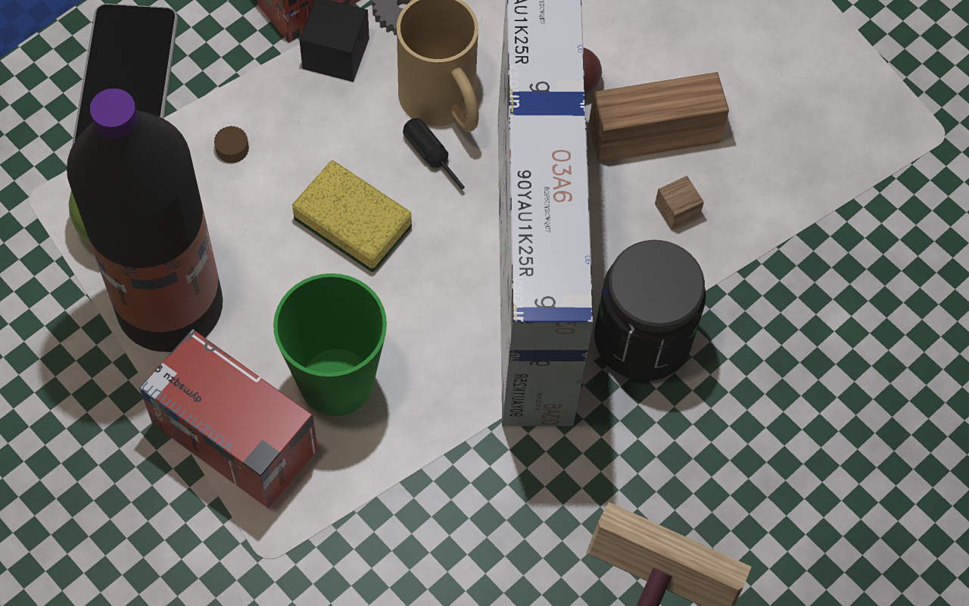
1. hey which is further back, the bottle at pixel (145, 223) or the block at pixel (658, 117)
The block
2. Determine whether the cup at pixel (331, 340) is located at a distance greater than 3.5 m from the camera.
No
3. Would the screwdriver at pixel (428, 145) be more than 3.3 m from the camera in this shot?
No
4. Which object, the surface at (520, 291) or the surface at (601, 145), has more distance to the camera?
The surface at (601, 145)
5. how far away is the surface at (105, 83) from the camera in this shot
1.63 m
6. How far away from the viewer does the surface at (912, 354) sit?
1.55 m
